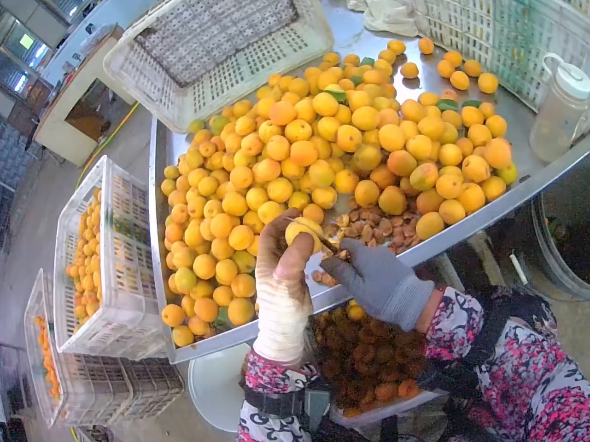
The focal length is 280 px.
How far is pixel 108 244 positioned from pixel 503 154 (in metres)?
0.785

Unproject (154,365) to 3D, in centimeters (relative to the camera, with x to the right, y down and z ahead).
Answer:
(-51.1, 51.8, 82.5)

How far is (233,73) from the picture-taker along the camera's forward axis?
30.10 inches

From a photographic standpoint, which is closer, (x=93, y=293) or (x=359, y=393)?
(x=359, y=393)

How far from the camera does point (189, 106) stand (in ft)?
2.586

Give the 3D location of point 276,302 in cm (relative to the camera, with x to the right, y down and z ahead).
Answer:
(-2.0, 8.5, 28.7)

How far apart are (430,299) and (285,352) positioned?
16.6cm

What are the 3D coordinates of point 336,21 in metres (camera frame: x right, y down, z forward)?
(0.118, -0.607, 0.694)

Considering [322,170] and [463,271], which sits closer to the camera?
[322,170]

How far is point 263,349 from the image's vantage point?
0.951 feet

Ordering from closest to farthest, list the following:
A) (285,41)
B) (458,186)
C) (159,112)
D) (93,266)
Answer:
(458,186)
(93,266)
(159,112)
(285,41)

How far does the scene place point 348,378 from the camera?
1.685 feet

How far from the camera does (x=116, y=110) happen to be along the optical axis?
2117mm

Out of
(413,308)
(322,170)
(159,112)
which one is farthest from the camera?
(159,112)

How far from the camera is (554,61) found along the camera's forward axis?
10.25 inches

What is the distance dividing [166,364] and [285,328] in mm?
869

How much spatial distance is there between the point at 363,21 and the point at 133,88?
0.669 m

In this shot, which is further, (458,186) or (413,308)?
(458,186)

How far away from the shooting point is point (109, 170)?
674 millimetres

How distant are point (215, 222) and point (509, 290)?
72.9 cm

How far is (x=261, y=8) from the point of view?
70.2 centimetres

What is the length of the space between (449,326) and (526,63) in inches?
19.90

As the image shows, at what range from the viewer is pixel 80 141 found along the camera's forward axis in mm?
1900
